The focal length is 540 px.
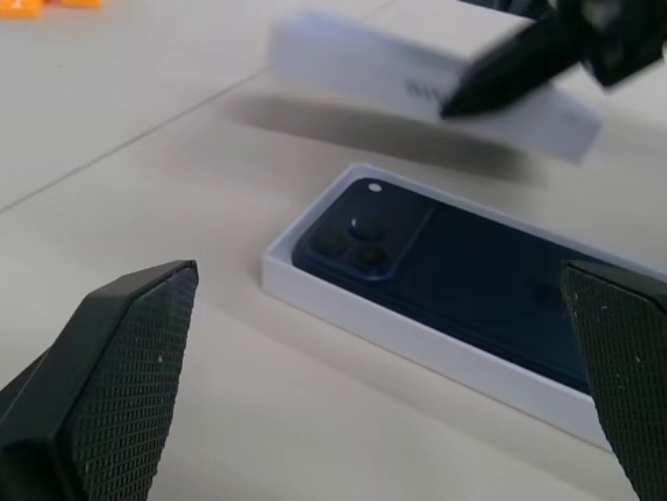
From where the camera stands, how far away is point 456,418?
0.622 ft

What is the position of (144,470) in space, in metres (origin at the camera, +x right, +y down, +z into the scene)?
(-0.027, 0.031, 0.076)

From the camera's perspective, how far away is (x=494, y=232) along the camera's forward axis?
0.790ft

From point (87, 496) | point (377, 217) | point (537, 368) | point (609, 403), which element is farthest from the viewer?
point (377, 217)

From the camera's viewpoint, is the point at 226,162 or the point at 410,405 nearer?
the point at 410,405

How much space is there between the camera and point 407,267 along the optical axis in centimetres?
21.6

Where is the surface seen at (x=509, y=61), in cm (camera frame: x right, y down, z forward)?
(8.5, -9.2, 25.7)

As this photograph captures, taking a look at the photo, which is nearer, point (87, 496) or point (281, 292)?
point (87, 496)

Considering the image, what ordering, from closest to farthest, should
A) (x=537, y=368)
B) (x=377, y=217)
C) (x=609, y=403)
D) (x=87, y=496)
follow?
1. (x=87, y=496)
2. (x=609, y=403)
3. (x=537, y=368)
4. (x=377, y=217)

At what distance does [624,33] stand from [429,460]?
18.6cm

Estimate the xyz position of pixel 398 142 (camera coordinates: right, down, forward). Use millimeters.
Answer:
(39, -65, 322)

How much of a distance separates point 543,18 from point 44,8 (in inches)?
15.39

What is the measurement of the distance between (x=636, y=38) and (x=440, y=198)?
105 millimetres

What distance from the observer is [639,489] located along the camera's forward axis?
7.8 cm

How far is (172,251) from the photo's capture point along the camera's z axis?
9.27 inches

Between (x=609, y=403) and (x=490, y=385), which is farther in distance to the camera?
(x=490, y=385)

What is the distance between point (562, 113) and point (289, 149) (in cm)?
14.9

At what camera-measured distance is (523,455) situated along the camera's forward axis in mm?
181

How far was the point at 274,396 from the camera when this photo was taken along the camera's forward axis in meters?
0.187

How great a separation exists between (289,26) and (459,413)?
0.211 metres

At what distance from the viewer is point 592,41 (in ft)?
0.749

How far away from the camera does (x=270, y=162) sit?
29.5 cm

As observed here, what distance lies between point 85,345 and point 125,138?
0.257 metres
